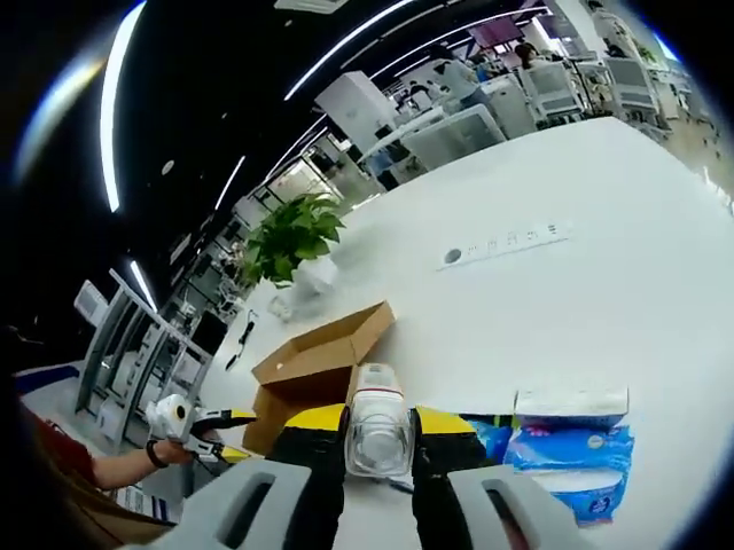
(1) Tell me how far into the scene the spot at pixel x=342, y=288 sits, measured from the camera. Give it in millimetres.
Solution: 708
(2) Give me the difference in range between the spot at pixel x=313, y=291 and the white tissue box near x=570, y=402, the first being farther. Give it in millimetres.
Solution: 653
(3) Give me the range from the camera to the spot at pixel x=407, y=163. Give it in millimetres.
Solution: 3857
(4) Say the depth of the spot at pixel x=289, y=325. Give it in millimetres.
Solution: 787
(5) Determine whether the spot at pixel x=235, y=193 or the spot at pixel x=194, y=442 is closer to the camera.
Solution: spot at pixel x=194, y=442
(6) Measure the straight-line distance from the white tissue box near x=570, y=402 to the spot at pixel x=194, y=442. Give it in millimetres.
Solution: 505
